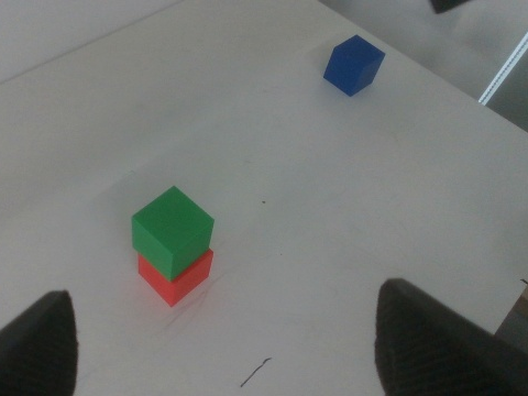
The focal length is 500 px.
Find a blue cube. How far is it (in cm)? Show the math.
Location: (356, 56)
Edge pixels: (333, 52), (373, 79)
Apparent size = √((373 - 333)² + (79 - 52)²) = 48 px
Physical size ≈ 6.9 cm
Distance from the camera = focal length · physical size / apparent size = 500 · 6.9 / 48 = 71.9 cm
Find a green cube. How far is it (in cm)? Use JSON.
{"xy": [173, 224], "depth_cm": 40.8}
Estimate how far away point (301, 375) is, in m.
0.46
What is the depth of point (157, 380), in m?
0.45
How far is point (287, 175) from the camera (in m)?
0.61
